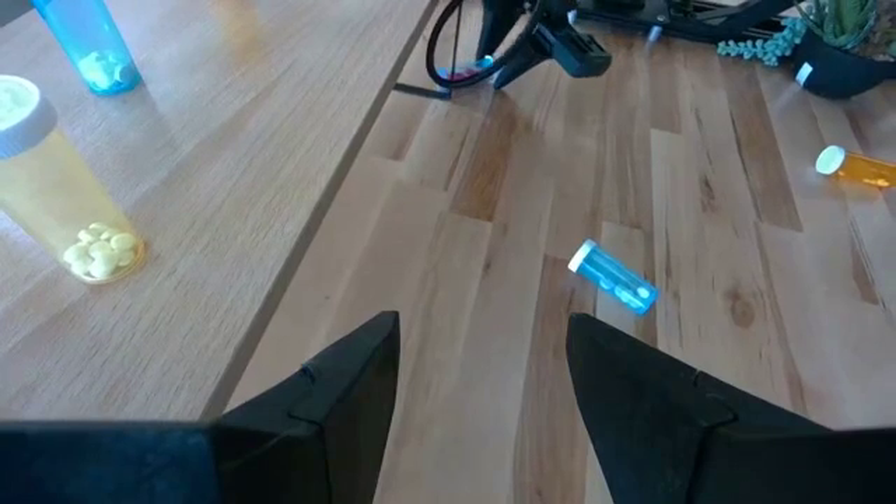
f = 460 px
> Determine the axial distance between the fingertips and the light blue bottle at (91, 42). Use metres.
Approximately 0.112 metres
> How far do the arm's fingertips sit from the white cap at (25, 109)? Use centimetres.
Approximately 12.4 centimetres
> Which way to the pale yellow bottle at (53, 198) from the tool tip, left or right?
Left
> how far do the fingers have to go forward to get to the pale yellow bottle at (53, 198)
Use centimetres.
Approximately 2.2 centimetres
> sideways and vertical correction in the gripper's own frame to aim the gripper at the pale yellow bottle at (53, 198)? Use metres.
Left: 0.118 metres and up: 0.029 metres
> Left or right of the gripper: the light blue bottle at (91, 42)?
Left
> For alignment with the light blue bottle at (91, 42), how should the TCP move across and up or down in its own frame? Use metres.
Left: 0.162 metres and up: 0.075 metres
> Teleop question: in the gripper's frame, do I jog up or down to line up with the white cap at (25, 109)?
Up
